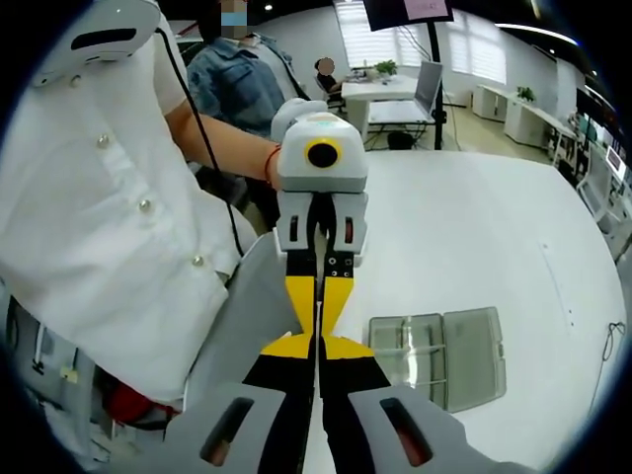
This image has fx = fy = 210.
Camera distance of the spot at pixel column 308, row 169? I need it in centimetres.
About 15.8 centimetres.

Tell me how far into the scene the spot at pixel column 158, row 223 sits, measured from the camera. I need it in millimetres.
Around 152 millimetres.

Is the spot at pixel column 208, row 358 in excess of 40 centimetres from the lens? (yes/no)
No

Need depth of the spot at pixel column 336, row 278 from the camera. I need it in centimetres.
Somewhere near 14.9 centimetres.

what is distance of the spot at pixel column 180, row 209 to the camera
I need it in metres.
0.180 metres from the camera.

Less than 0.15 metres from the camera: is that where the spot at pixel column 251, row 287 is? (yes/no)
No

